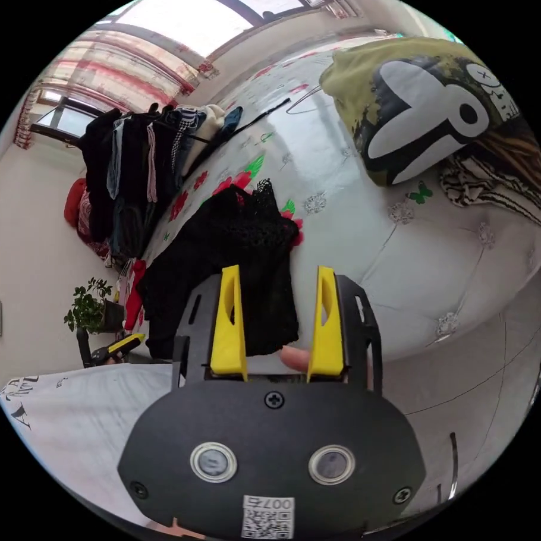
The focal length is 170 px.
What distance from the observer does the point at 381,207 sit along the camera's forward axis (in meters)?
0.165

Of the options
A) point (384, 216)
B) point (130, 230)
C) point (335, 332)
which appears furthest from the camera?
point (130, 230)

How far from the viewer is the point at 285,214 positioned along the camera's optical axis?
246 mm

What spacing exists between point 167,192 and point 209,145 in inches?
10.53

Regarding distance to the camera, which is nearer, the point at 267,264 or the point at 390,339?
the point at 390,339

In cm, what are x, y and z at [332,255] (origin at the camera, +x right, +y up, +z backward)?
(7.3, 1.8, -19.1)

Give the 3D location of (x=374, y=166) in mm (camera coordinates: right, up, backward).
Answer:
(111, 109, -137)

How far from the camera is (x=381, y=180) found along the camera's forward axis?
0.145 m

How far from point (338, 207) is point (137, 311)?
0.883m

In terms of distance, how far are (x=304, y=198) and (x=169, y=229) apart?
1.874 ft

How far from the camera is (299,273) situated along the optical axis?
21.0 centimetres

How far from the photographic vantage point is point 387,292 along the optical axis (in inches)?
5.70

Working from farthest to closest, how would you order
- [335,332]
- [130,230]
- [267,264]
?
1. [130,230]
2. [267,264]
3. [335,332]

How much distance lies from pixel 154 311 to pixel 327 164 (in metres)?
0.548

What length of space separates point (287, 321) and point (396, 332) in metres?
0.123

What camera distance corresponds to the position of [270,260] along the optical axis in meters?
0.223

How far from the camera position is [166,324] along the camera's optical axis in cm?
37.1

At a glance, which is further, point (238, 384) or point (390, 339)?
point (390, 339)

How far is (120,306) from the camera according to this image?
816 mm

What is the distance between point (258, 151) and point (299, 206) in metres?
0.227

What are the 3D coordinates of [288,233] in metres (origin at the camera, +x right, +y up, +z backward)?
(0.024, 0.050, -0.222)

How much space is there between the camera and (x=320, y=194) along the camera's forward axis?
21.9 centimetres
